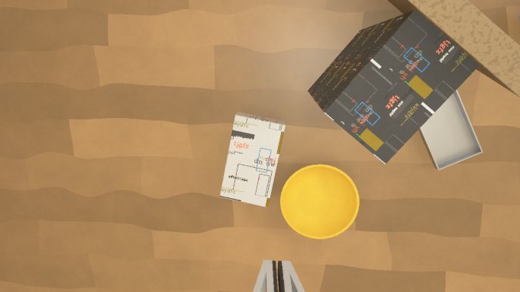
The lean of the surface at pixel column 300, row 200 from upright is 87 deg.
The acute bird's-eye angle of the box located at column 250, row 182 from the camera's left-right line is 79 deg.
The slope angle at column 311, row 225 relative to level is 40 deg.
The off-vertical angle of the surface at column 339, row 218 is 50 deg.
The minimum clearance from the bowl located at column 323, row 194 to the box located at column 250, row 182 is 13 mm.
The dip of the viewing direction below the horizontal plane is 76 deg.
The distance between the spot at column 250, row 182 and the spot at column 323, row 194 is 97 mm.
